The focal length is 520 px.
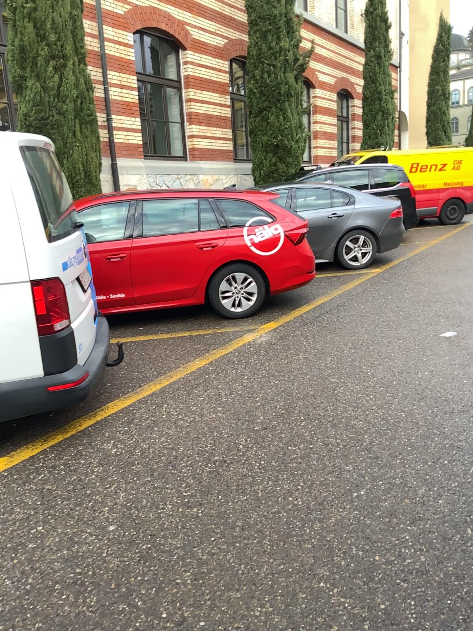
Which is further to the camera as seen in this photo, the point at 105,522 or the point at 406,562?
the point at 105,522

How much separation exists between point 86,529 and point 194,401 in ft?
4.65

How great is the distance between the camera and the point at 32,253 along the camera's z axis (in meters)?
2.89

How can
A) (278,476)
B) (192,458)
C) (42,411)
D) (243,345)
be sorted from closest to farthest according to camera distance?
1. (278,476)
2. (192,458)
3. (42,411)
4. (243,345)

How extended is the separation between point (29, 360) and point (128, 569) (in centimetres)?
135

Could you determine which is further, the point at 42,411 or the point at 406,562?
the point at 42,411

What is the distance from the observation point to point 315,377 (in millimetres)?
4082

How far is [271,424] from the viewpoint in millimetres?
3344

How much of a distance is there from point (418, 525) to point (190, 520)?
1032 millimetres

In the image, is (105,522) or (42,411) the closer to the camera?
(105,522)

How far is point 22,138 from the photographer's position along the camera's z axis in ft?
9.68

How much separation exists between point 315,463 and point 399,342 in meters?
2.22

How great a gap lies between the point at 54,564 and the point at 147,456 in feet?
2.93

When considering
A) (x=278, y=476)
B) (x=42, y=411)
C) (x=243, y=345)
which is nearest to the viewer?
(x=278, y=476)

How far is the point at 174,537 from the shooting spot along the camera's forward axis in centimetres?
233

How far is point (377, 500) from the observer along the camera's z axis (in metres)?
2.51

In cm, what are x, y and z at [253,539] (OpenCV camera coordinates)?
(8, 101, 228)

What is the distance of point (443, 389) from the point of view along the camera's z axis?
3.69 meters

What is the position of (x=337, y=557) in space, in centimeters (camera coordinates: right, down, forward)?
(42, 102, 216)

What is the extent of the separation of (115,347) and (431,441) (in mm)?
3024

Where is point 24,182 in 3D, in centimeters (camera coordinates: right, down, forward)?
(-117, -70, 291)

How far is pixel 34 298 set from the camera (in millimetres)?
2920

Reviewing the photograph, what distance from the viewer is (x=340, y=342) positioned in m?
4.86
